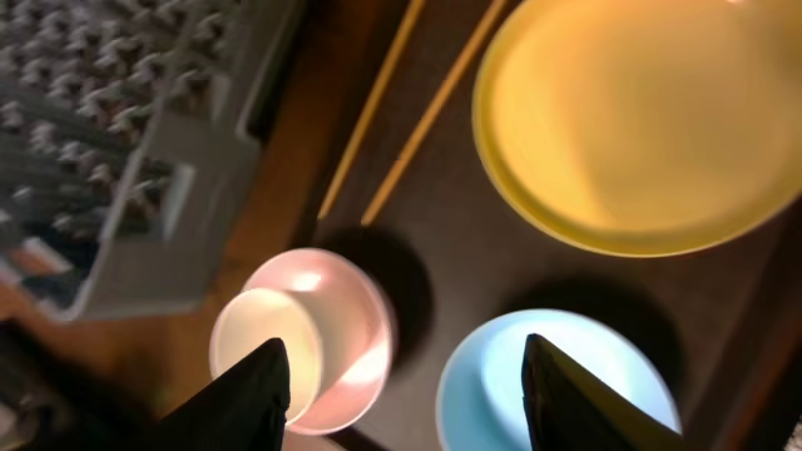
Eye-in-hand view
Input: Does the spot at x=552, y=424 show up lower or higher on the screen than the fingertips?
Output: In the image, the spot at x=552, y=424 appears lower than the fingertips.
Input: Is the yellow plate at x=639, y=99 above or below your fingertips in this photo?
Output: The yellow plate at x=639, y=99 appears above the fingertips in the photo.
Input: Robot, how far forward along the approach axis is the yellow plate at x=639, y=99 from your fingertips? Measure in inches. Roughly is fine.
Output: 7 inches.
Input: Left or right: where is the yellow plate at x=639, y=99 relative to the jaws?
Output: From what I can see, right.
